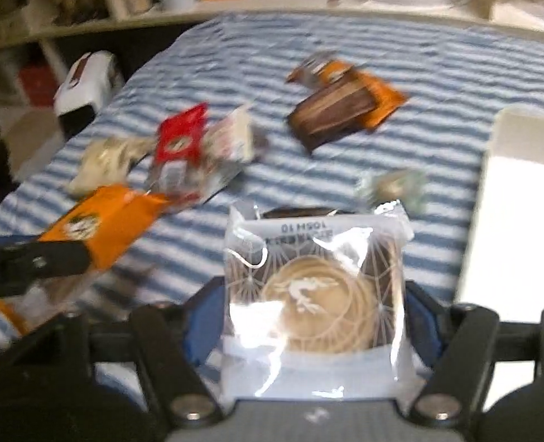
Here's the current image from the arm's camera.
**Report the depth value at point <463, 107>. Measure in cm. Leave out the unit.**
37.0

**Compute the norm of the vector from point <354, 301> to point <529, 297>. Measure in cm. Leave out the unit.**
19.8

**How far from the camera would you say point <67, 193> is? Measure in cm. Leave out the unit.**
38.5

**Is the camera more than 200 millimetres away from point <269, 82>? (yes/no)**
Yes

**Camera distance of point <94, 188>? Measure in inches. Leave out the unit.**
14.5

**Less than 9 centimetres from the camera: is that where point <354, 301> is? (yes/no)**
No

